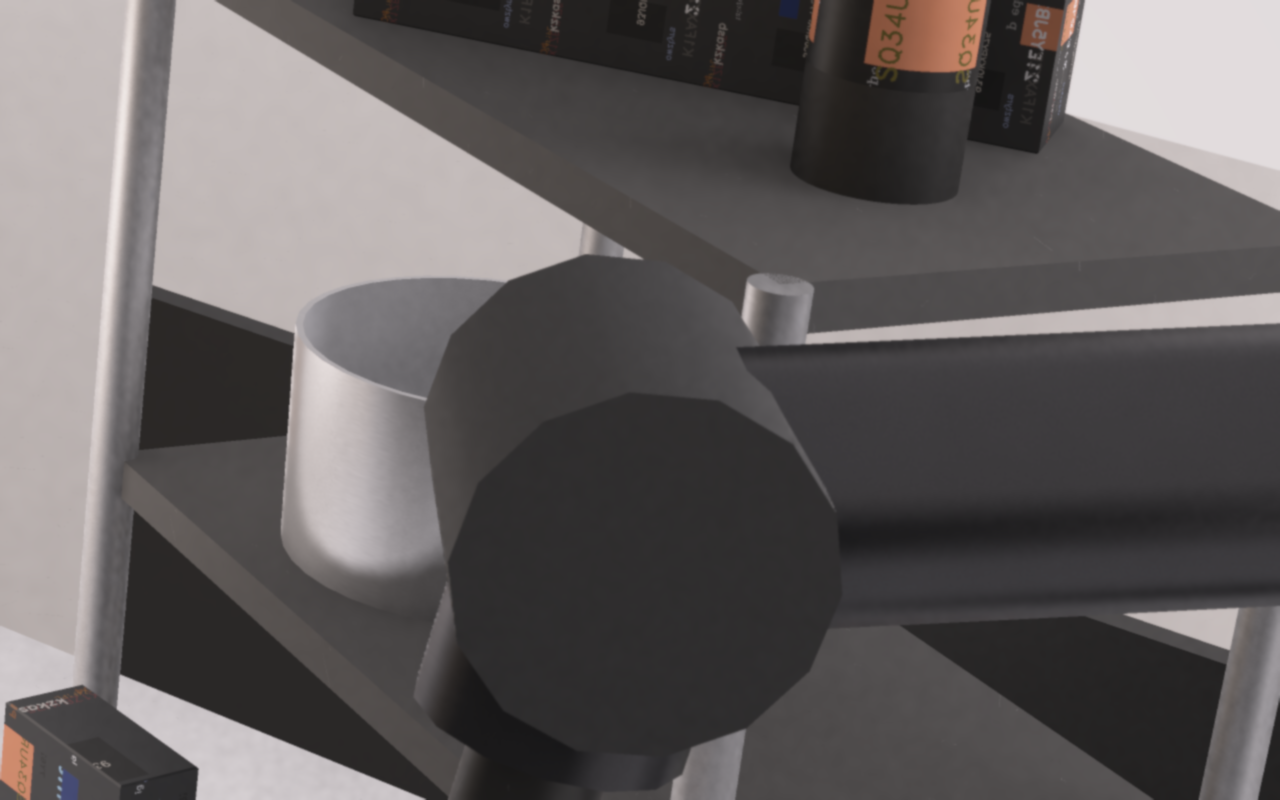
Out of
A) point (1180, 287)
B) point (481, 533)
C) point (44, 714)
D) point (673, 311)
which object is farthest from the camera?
point (44, 714)

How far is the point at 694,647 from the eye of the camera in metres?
0.87

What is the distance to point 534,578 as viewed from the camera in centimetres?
85.9

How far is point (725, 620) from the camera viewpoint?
34.21 inches

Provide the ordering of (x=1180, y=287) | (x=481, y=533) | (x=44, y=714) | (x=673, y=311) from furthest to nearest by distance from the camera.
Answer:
(x=44, y=714) → (x=1180, y=287) → (x=673, y=311) → (x=481, y=533)

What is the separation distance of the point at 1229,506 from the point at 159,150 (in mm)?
673

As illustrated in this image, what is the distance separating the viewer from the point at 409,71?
123.8cm

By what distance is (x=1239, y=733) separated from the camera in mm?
1238

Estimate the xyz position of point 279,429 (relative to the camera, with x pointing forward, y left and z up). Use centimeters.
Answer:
(212.5, 22.9, -1.9)

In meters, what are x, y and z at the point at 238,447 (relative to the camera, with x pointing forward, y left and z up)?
(1.515, 0.182, -0.022)

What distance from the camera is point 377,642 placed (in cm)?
133.7

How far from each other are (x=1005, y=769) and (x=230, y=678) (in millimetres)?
985

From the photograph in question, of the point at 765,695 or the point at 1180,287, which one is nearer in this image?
the point at 765,695

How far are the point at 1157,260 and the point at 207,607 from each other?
1166 mm

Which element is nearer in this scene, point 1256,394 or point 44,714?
point 1256,394

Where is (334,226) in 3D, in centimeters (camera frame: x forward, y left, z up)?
(495.4, 45.3, 25.7)

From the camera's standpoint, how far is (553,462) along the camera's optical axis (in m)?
0.85

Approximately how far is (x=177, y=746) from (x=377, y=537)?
481 millimetres

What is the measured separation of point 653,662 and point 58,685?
3.396 feet

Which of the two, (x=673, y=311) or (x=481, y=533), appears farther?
(x=673, y=311)

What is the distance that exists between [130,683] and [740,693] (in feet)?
3.40

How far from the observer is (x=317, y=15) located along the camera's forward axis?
1296mm

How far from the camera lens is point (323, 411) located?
1.36 m
